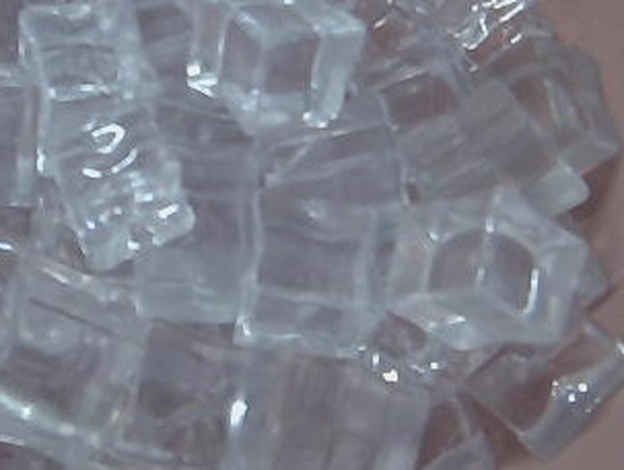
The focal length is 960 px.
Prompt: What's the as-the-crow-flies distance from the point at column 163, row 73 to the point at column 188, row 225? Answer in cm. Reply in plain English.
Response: The Euclidean distance from the point at column 163, row 73 to the point at column 188, row 225 measures 3.2 cm.

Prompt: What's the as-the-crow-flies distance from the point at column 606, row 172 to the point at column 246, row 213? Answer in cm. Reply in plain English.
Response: The Euclidean distance from the point at column 606, row 172 to the point at column 246, row 213 measures 8.5 cm.

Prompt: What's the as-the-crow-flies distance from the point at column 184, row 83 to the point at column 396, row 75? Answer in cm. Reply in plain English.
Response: The Euclidean distance from the point at column 184, row 83 to the point at column 396, row 75 measures 4.7 cm.

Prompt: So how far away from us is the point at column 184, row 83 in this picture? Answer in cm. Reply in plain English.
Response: Looking through the camera, the point at column 184, row 83 is about 17.6 cm away.

